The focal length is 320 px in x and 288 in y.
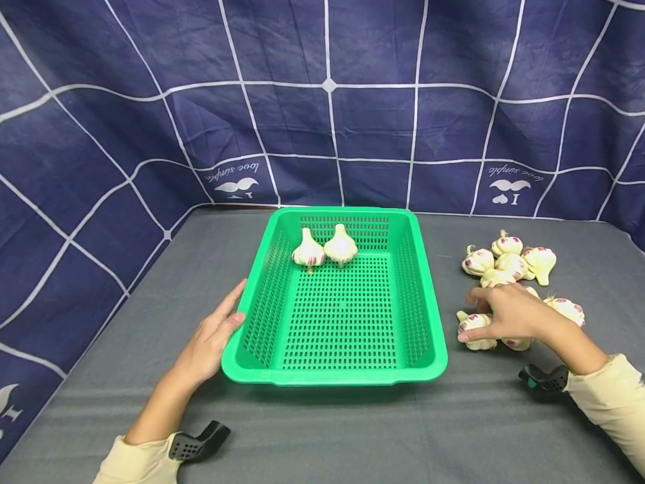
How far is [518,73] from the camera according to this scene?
45.9cm

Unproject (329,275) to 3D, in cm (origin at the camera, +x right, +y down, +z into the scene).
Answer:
(1.4, 7.0, 60.3)

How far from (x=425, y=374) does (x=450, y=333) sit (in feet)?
0.534

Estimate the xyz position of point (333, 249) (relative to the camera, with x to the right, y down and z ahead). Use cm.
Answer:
(2.1, 1.5, 58.5)

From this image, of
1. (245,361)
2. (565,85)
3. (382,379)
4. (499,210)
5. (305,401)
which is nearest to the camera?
(382,379)

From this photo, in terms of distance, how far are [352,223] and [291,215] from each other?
0.380ft

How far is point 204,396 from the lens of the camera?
18.21 inches

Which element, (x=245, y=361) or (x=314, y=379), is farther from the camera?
(x=245, y=361)

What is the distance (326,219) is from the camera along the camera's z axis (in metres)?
0.610

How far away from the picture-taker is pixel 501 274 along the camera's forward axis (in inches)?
20.84

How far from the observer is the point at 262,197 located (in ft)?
2.510

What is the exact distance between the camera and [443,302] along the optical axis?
551mm

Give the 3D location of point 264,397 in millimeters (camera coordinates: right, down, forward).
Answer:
(-78, 235, 451)

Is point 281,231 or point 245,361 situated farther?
point 281,231

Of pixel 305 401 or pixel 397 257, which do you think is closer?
pixel 305 401

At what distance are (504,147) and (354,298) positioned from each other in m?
0.439

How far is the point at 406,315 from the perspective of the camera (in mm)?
493

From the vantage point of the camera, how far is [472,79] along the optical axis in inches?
19.73

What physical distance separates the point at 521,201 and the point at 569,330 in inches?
16.44

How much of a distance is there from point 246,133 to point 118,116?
0.660ft

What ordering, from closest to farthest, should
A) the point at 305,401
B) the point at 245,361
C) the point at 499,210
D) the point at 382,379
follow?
the point at 382,379, the point at 245,361, the point at 305,401, the point at 499,210

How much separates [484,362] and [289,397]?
0.953 feet

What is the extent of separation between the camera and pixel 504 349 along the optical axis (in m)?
0.463
